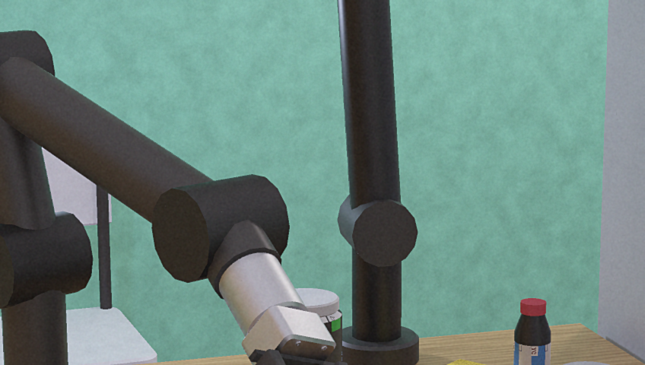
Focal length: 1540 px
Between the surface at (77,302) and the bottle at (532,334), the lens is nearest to the bottle at (532,334).
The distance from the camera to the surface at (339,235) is 429cm.
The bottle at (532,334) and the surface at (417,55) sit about 254cm from each other.
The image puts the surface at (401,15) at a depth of 423cm.
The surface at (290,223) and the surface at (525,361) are 246cm apart.
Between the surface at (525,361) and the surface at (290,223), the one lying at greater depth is the surface at (290,223).
